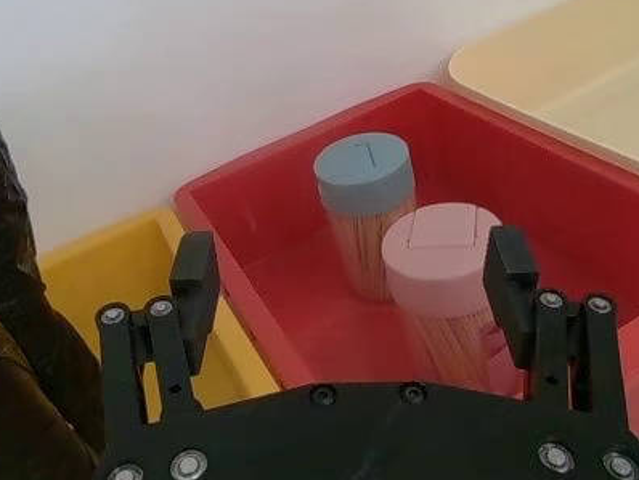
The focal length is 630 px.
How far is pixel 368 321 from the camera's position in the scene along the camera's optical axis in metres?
0.35

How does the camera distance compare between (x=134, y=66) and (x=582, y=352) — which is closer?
(x=582, y=352)

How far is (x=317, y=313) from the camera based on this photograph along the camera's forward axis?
0.36 meters

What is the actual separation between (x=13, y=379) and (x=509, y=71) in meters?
0.39

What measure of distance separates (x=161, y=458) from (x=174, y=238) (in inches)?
9.82

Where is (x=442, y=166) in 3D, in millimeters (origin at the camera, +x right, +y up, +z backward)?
(83, 50, -425)

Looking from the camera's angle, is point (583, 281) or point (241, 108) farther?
point (241, 108)

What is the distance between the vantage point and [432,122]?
41.6 centimetres

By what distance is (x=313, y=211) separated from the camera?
0.41m

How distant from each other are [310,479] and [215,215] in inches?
11.53

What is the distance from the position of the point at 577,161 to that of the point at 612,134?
0.582ft

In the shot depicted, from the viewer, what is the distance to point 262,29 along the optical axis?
36.9cm

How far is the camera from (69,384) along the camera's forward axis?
0.27 m

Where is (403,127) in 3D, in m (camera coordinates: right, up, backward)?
(0.057, 0.076, -0.421)

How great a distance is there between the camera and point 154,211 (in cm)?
37.4

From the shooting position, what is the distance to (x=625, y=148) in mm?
431

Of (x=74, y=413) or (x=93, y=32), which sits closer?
(x=74, y=413)

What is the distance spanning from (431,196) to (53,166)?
0.23m

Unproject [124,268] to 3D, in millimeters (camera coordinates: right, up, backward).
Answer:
(-111, -16, -366)

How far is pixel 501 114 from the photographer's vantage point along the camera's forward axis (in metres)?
0.36

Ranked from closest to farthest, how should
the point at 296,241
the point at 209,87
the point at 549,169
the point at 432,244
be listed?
1. the point at 432,244
2. the point at 549,169
3. the point at 209,87
4. the point at 296,241

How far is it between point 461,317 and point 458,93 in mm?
193

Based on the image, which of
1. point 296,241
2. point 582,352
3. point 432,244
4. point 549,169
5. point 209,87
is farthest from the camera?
point 296,241
